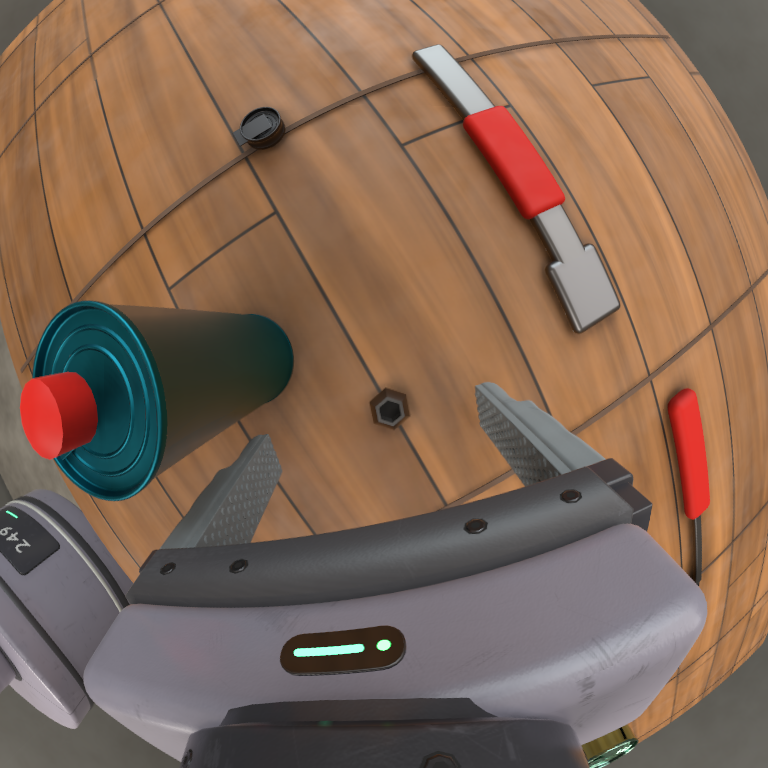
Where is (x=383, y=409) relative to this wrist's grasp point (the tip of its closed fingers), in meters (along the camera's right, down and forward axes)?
(0.005, -0.009, 0.033)

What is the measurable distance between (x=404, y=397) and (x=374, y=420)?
0.074ft

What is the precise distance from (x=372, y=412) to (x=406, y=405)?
0.068 ft

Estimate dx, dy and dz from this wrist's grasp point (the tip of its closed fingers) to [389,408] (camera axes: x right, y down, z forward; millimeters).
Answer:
(8, -10, 33)

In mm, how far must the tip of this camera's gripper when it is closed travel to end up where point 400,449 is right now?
44

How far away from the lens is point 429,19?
17.2 centimetres

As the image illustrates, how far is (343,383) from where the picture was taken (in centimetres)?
21.5

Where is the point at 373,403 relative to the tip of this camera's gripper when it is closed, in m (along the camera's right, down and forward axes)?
(-0.001, -0.013, 0.025)

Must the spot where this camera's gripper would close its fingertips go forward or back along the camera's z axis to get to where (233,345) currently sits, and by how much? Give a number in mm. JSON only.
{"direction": "back", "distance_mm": 56}

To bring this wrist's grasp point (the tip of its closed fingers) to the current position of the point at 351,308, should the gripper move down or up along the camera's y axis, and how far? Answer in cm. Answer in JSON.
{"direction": "up", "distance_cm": 7.0}

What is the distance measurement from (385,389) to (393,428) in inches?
0.94

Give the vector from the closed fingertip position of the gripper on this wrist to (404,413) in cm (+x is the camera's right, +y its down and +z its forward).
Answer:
(1.7, -0.7, 2.4)

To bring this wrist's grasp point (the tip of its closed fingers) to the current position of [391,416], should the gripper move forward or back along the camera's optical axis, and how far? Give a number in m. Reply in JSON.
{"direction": "forward", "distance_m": 0.034}

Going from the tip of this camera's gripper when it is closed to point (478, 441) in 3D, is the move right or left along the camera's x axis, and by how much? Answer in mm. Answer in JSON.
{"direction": "right", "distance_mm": 65}

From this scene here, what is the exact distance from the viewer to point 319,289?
206mm

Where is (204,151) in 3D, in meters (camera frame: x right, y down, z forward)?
(-0.125, -0.162, 0.190)

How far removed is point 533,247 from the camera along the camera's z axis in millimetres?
202

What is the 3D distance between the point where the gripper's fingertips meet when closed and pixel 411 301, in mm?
80

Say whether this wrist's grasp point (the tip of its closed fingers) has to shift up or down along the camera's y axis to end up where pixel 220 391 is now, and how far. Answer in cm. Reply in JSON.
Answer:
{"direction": "up", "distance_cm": 2.2}

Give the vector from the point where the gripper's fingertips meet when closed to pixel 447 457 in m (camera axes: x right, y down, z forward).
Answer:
(0.046, 0.022, 0.038)
